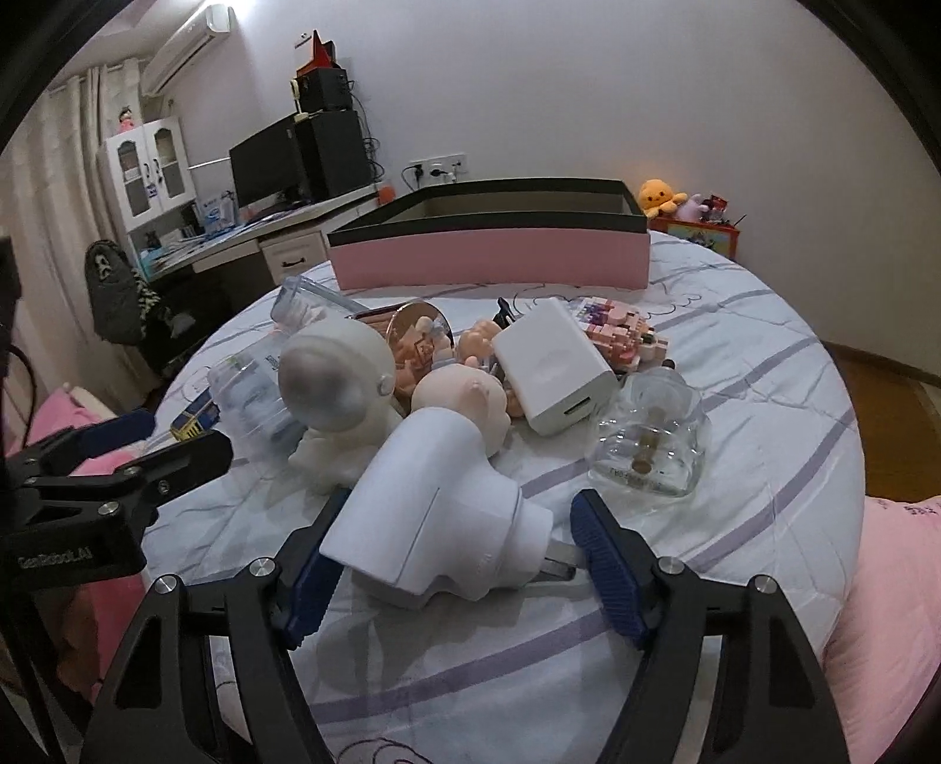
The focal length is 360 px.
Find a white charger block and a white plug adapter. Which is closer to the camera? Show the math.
White charger block: pixel (553, 371), depth ~ 14.0 cm
White plug adapter: pixel (433, 512), depth ~ 8.3 cm
Comparison: 8.3 < 14.0
Closer to the camera: white plug adapter
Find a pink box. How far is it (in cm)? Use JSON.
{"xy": [489, 259], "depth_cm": 26.4}
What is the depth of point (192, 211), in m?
1.63
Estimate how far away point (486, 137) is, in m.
1.12
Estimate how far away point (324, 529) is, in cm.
8.4
